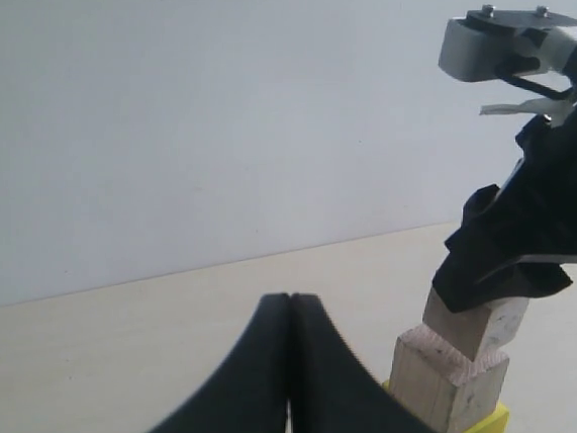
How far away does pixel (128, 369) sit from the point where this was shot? 54.4 centimeters.
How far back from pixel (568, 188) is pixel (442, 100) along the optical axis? It's 50.0 centimeters deeper.
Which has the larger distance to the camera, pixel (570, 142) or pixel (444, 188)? Looks like pixel (444, 188).
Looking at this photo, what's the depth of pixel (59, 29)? 51.0 centimeters from the camera.
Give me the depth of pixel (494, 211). About 24.1 centimeters from the camera.
